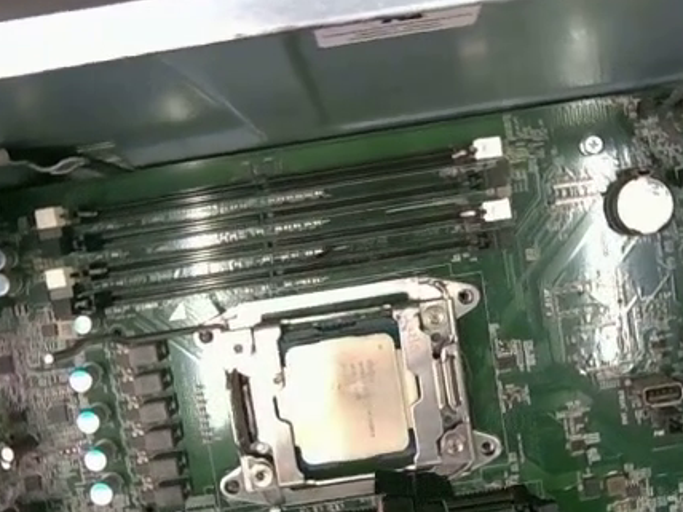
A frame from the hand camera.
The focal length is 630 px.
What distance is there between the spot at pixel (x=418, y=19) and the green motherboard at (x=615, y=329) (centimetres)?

Around 15.6 centimeters

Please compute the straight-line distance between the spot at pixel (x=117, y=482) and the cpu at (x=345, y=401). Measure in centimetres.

Around 9.1 centimeters

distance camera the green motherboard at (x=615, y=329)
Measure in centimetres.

Around 22.6 centimeters

